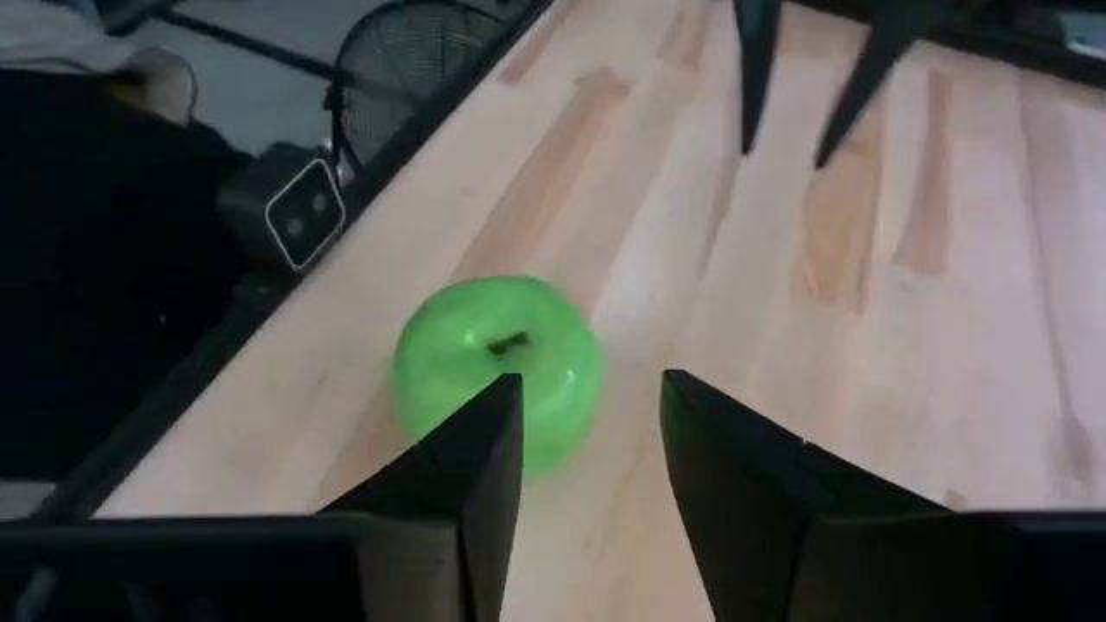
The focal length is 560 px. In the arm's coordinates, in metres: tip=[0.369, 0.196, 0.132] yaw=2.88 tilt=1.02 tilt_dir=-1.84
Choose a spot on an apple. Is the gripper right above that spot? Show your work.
Apple: at (496, 325)
Spot straight below the gripper: (571, 568)
Offset right in the picture ≈ -0.028 m
Offset up in the picture ≈ 0.063 m
Picture right, in the arm's axes = (cos(yaw), sin(yaw)) = (cos(2.88), sin(2.88)) = (-0.966, 0.259)
Picture up, in the arm's axes = (-sin(yaw), cos(yaw)) = (-0.259, -0.966)
Move = offset right * picture right + offset up * picture up = -0.028 * (-0.966, 0.259) + 0.063 * (-0.259, -0.966) = (0.011, -0.068) m
Goal = tip + move = (0.369, 0.196) + (0.011, -0.068) = (0.380, 0.128) m
Length of the move = sqrt(0.011^2 + (-0.068)^2) = 0.069 m
Lined up (within 0.02 m)? 0.069 >= 0.02, so no
